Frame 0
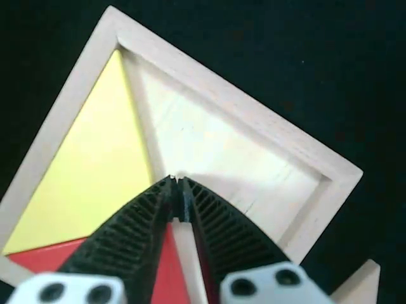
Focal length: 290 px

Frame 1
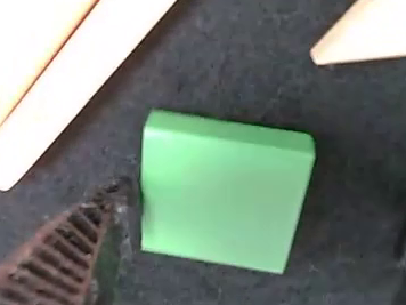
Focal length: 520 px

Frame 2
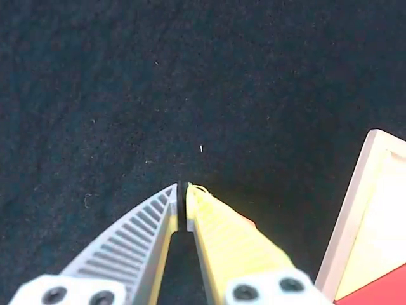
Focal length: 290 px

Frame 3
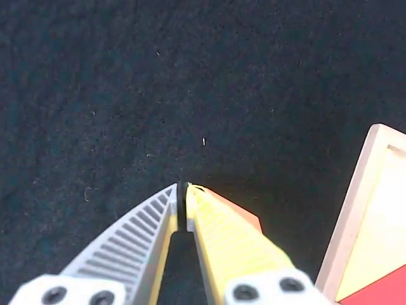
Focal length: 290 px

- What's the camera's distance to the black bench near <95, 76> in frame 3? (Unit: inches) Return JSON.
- {"estimate_in": 6.3}
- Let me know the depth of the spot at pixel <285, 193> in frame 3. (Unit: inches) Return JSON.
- {"estimate_in": 6.9}
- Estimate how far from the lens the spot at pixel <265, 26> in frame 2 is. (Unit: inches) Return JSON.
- {"estimate_in": 7.1}
